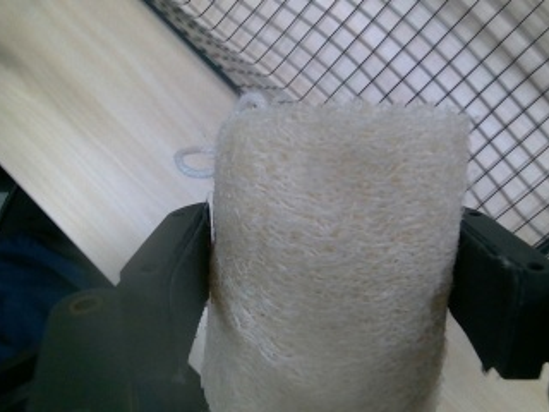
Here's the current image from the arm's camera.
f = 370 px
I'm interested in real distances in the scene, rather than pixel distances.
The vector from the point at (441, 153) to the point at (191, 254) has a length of fifty-eight millimetres.
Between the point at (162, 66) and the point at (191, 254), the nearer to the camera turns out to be the point at (191, 254).
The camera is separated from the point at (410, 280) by seventy-seven millimetres.
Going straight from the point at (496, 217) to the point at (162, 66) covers two hundred forty-nine millimetres.
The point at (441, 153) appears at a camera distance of seventy-three millimetres.
